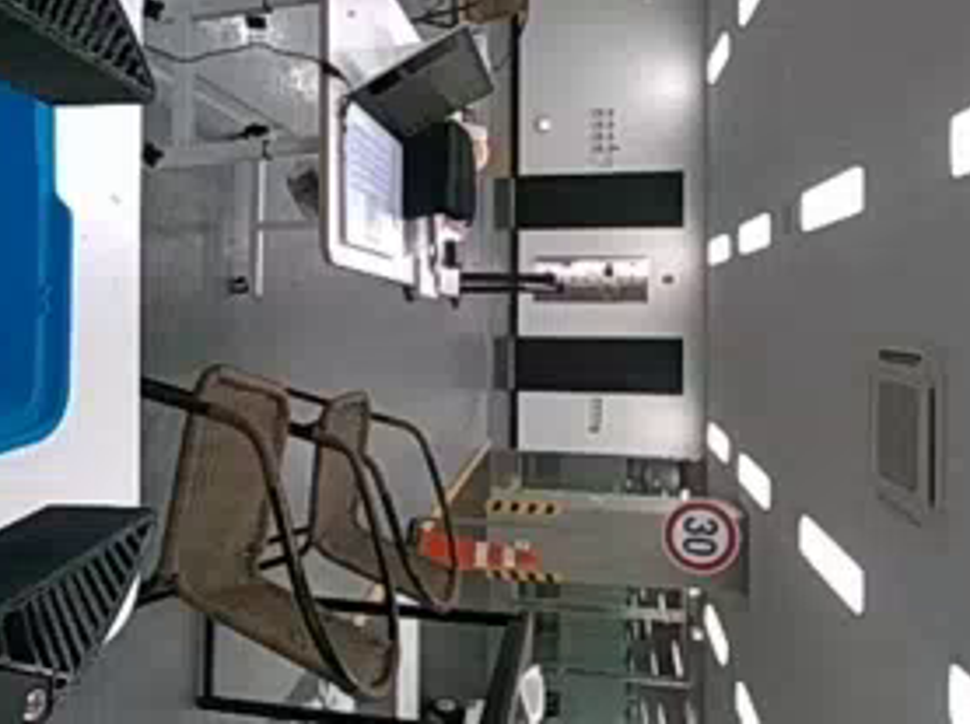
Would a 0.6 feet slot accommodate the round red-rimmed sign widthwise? No.
